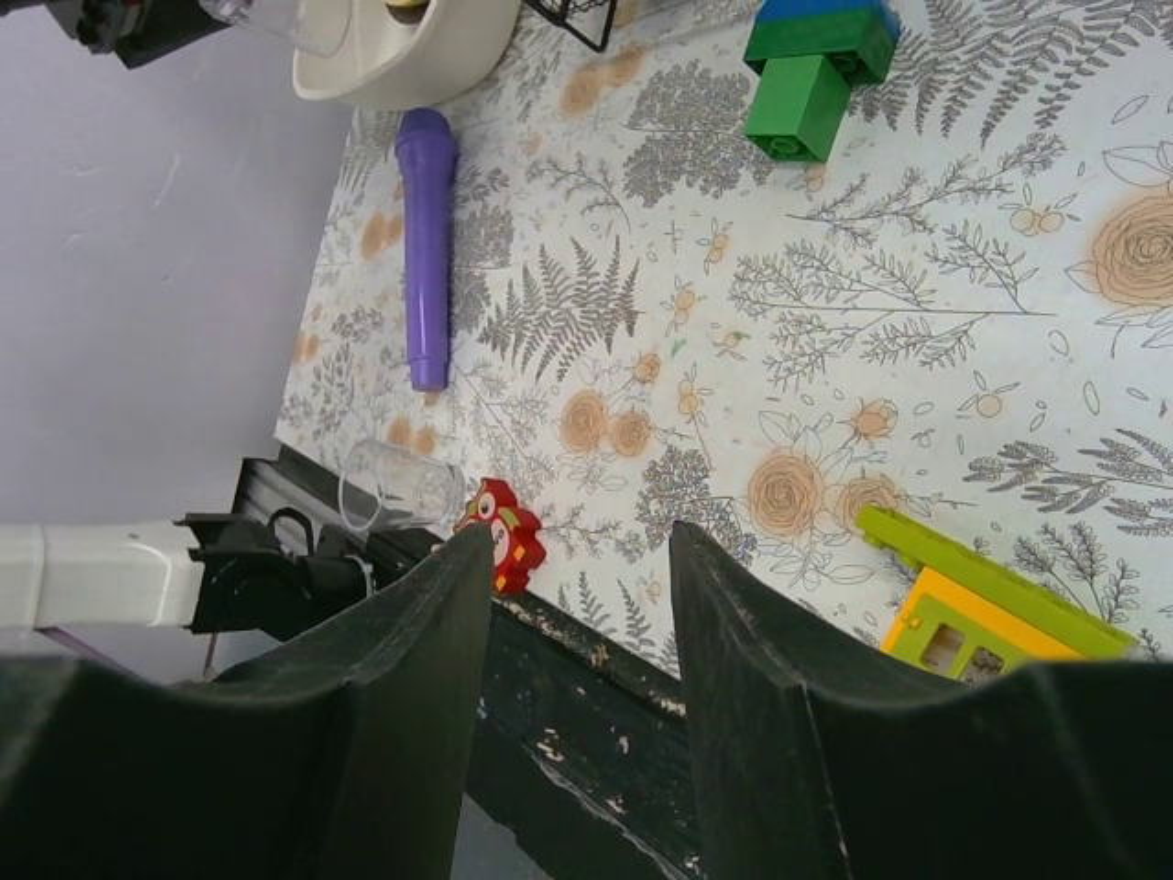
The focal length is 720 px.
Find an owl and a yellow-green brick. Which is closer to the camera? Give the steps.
Owl: at (519, 550), depth ~ 44.6 cm
Yellow-green brick: at (800, 101), depth ~ 33.4 cm
Comparison: 33.4 < 44.6
Closer to the camera: yellow-green brick
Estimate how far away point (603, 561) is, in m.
0.42
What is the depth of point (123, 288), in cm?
69.6
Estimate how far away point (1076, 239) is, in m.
0.28
